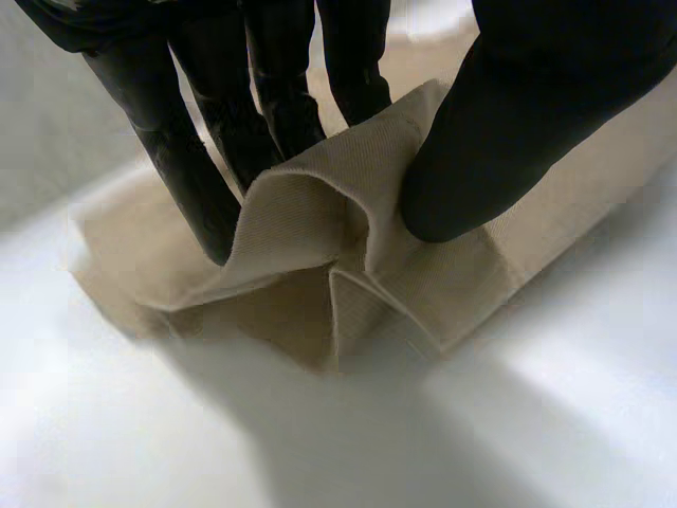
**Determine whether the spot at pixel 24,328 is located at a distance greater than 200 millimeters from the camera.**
Yes.

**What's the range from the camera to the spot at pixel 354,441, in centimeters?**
It's about 31 centimeters away.

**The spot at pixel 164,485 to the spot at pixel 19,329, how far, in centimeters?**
It's about 27 centimeters.

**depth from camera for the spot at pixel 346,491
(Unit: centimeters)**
I'd say 29 centimeters.

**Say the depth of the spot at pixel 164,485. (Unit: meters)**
0.31 meters from the camera.

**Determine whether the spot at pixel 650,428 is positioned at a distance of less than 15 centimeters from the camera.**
No.

